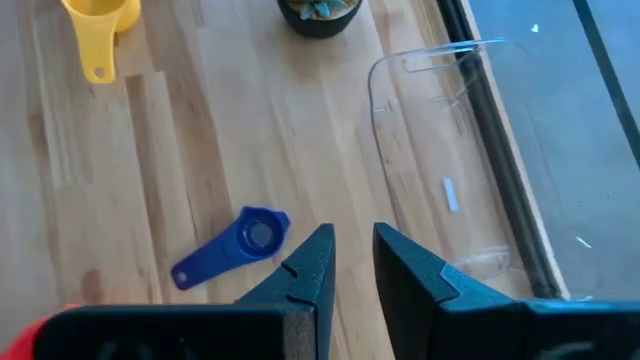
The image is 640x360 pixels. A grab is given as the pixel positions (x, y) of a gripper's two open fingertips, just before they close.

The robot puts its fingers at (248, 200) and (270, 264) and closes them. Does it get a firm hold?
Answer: Yes

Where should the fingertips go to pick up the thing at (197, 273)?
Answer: [[222, 216], [244, 275]]

